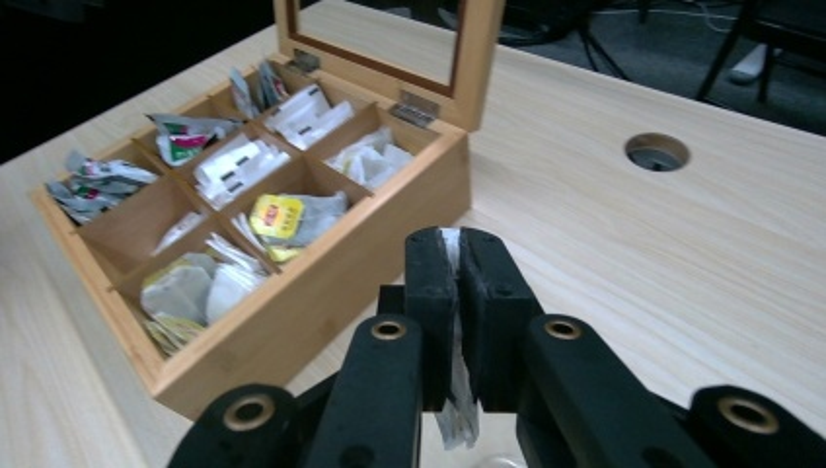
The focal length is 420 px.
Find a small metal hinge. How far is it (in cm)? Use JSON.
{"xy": [417, 112], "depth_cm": 30.2}
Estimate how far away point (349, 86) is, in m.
0.34
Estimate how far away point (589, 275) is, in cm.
28.1
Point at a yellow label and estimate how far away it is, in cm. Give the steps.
Location: (277, 211)
Edges: (255, 212), (299, 220)
Apparent size = √((299 - 255)² + (220 - 212)²) = 45 px
True size ≈ 3.0 cm
Distance = focal length × true size / apparent size = 420 × 3.0 / 45 = 28.0 cm
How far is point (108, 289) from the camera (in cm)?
23.3
